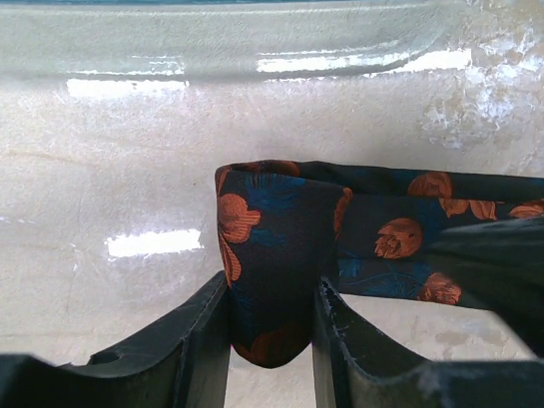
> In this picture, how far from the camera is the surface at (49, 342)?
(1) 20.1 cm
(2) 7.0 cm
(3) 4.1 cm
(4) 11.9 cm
(1) 20.1 cm
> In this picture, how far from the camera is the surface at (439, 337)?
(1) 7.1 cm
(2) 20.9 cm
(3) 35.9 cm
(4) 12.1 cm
(2) 20.9 cm
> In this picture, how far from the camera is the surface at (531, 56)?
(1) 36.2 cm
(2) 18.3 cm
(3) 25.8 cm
(2) 18.3 cm
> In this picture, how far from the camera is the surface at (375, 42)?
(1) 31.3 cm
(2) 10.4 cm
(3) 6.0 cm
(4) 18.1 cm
(4) 18.1 cm
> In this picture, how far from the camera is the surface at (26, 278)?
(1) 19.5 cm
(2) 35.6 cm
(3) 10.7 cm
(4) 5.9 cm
(1) 19.5 cm
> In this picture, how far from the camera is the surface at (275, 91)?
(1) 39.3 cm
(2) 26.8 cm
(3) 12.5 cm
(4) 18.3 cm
(4) 18.3 cm
